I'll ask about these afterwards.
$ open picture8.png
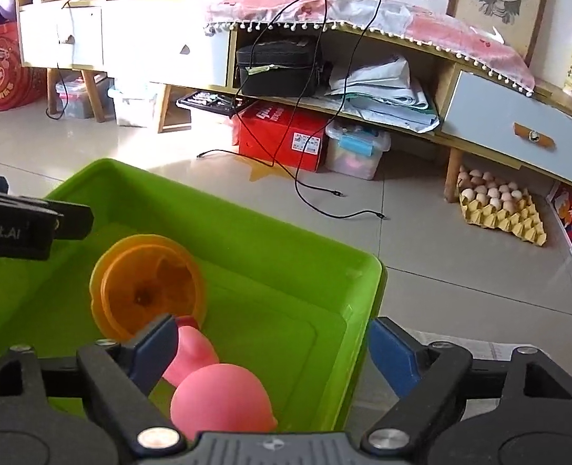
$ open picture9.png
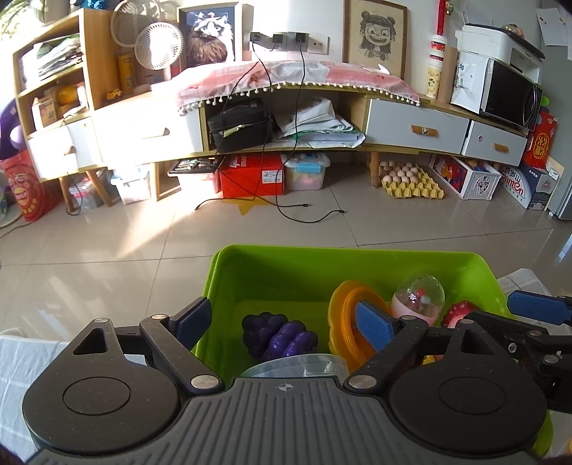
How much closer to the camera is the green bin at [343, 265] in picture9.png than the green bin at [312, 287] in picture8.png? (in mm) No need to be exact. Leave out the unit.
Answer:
78
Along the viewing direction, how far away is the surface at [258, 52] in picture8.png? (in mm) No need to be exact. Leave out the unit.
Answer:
865
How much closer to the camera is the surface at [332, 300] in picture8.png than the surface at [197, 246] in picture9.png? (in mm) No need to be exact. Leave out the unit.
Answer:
505
